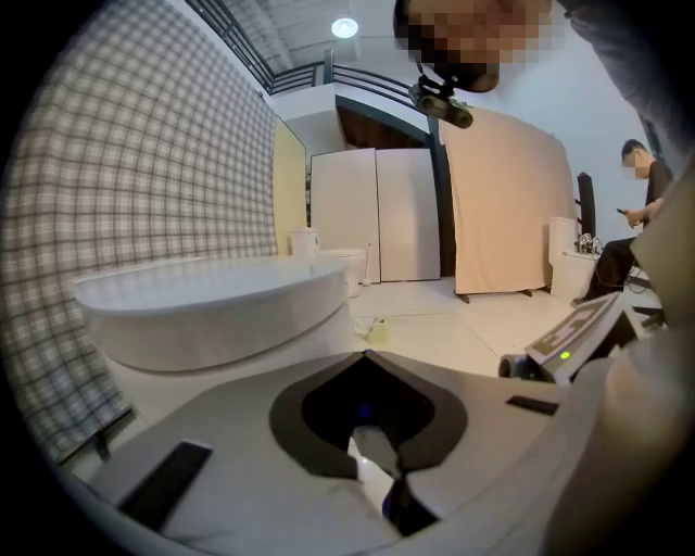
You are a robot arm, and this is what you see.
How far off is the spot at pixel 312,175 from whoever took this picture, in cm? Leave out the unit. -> 189
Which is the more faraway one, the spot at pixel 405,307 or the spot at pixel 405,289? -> spot at pixel 405,289
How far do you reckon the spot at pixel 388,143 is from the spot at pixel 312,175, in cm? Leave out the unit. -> 162
